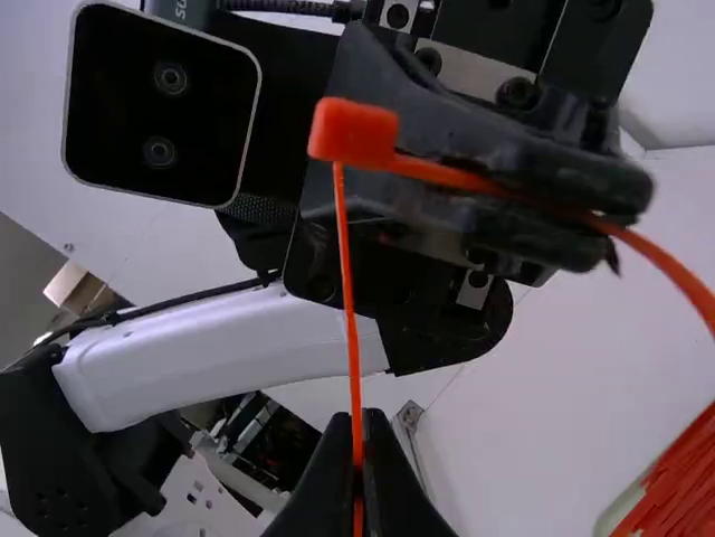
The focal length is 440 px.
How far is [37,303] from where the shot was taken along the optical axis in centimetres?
337.3

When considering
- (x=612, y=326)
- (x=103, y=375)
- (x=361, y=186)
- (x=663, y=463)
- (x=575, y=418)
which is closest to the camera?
(x=361, y=186)

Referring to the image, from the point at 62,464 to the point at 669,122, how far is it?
884 millimetres

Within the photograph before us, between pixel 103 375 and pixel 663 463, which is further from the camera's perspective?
pixel 663 463

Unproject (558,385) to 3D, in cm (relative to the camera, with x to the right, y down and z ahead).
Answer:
(26.7, 15.0, 58.5)

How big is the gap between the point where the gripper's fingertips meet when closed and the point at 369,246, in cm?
5.3

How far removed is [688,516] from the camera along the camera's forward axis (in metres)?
0.36

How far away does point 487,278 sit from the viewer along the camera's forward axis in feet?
0.45

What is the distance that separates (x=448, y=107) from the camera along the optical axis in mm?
55

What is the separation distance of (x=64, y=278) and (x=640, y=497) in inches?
123.51

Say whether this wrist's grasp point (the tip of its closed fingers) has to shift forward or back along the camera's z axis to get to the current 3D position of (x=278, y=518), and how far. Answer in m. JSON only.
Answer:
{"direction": "back", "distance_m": 0.039}

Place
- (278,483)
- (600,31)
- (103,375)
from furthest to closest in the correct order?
(278,483)
(103,375)
(600,31)

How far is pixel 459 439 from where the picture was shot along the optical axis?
26.98 inches

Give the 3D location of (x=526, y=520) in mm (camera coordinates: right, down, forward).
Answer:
(189, 279, 490)

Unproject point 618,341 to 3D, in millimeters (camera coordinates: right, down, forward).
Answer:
(325, 85, 544)

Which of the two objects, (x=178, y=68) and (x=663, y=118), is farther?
(x=663, y=118)

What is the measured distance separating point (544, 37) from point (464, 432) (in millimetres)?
670

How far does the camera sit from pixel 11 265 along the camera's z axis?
298.6cm

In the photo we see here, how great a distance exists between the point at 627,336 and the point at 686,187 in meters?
0.26

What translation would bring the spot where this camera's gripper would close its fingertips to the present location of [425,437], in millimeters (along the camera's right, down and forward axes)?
(116, 254, 674)

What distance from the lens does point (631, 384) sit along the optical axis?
0.49 m

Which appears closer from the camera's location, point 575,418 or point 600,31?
point 600,31

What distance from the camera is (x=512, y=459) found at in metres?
0.57

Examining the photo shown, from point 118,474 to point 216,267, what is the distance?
1.724ft

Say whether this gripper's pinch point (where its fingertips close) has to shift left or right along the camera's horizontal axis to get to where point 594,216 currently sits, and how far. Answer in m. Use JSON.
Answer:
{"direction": "right", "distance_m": 0.023}

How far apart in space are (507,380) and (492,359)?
0.246 ft

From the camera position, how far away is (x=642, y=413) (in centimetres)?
45.5
